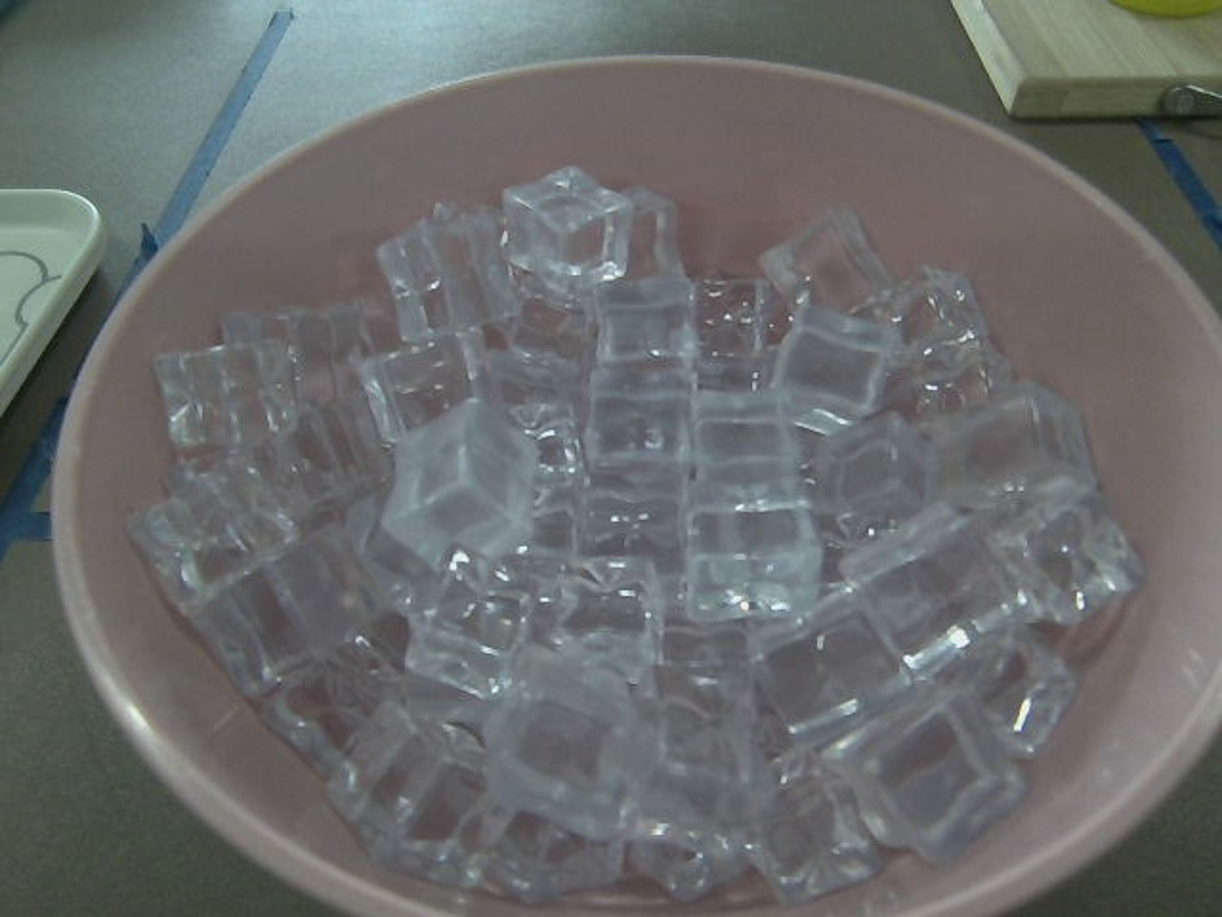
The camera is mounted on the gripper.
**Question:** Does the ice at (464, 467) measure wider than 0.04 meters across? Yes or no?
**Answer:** no

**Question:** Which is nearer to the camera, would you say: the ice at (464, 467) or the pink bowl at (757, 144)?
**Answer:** ice

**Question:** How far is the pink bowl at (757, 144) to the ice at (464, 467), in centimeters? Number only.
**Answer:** 12

